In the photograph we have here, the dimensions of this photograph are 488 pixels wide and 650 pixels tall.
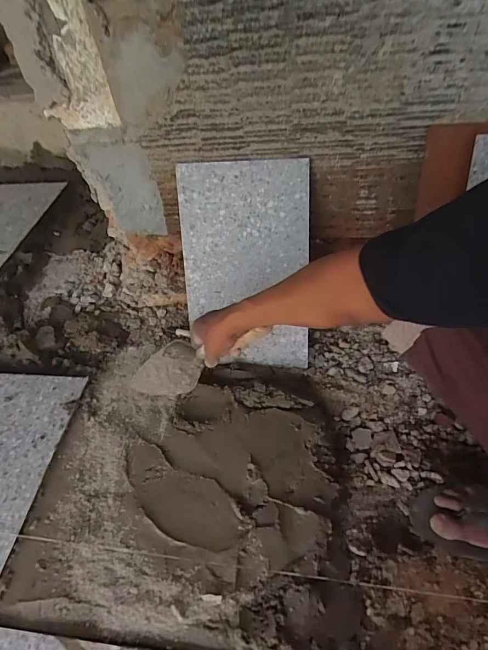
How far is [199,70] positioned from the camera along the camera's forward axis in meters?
0.614

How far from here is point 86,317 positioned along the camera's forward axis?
0.931m

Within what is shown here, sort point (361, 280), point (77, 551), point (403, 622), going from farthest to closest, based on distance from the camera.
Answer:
1. point (77, 551)
2. point (403, 622)
3. point (361, 280)

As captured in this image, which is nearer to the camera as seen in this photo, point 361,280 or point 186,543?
point 361,280

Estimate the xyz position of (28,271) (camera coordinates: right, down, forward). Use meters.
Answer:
(-0.624, -0.157, 1.160)

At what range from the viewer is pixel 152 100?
661 mm

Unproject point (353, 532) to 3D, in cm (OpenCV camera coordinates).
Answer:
(16.8, 31.6, 61.0)

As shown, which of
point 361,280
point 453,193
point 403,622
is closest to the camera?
point 361,280

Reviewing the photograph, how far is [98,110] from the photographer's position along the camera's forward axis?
695 millimetres

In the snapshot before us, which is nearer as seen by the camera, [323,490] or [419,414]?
[323,490]

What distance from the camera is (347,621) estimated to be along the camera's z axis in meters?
0.533

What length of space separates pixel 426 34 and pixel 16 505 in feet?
3.004

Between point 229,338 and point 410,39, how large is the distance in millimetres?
466

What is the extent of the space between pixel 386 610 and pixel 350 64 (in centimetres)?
75.8

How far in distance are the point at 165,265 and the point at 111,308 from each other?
0.191 metres

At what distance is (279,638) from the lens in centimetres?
50.2

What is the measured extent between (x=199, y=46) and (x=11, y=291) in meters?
0.814

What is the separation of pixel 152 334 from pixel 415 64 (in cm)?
68.6

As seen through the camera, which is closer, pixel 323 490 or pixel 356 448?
pixel 323 490

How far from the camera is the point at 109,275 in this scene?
41.94 inches

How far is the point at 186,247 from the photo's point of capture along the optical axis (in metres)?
0.763

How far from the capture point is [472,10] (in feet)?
1.644

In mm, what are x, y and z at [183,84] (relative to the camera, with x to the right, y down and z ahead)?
(-95, -379, 631)
